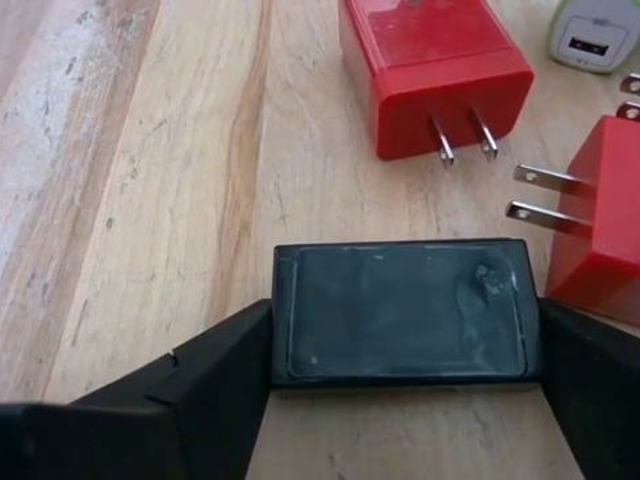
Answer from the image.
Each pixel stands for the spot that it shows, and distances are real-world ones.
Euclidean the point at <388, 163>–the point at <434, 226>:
1.0 inches.
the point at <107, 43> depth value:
6.7 inches.
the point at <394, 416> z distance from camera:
3.9 inches.
